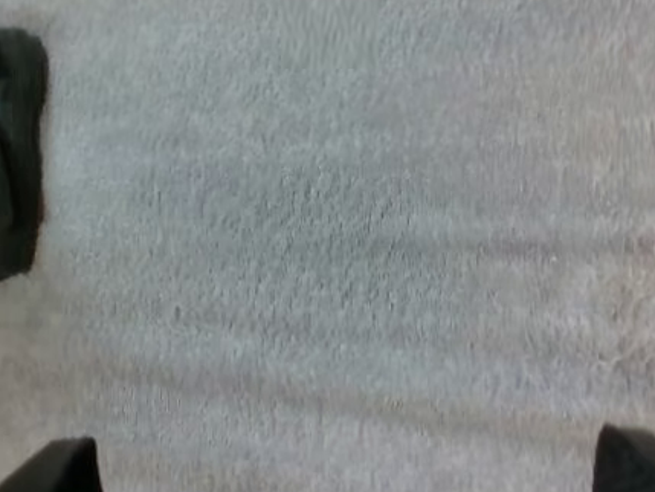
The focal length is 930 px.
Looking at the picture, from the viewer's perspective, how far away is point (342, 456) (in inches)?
15.59

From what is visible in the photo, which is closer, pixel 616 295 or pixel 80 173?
pixel 616 295

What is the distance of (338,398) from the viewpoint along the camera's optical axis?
1.321 feet

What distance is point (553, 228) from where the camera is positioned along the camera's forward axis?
14.33 inches

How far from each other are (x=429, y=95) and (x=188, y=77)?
14.9 centimetres

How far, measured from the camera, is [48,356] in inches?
20.03

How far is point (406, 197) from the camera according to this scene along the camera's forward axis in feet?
1.320

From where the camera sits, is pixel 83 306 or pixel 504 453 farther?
pixel 83 306

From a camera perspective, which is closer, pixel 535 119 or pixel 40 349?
pixel 535 119

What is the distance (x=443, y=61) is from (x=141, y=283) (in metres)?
0.193

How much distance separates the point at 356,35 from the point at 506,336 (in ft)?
0.525

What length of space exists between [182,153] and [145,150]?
2.8 centimetres

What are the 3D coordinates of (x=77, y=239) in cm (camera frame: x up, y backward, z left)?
(0.4, -51.7, 14.0)

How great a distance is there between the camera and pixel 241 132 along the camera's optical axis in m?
0.463

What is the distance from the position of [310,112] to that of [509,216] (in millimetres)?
117

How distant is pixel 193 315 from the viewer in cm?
45.6

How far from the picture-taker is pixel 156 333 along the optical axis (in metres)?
0.467

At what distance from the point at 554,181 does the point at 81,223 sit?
0.272 m

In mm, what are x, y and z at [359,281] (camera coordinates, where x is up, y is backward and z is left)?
(-16, -408, -14)

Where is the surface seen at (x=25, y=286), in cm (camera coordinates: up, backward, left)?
(-2.3, -53.2, 17.5)

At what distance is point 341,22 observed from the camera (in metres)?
0.441
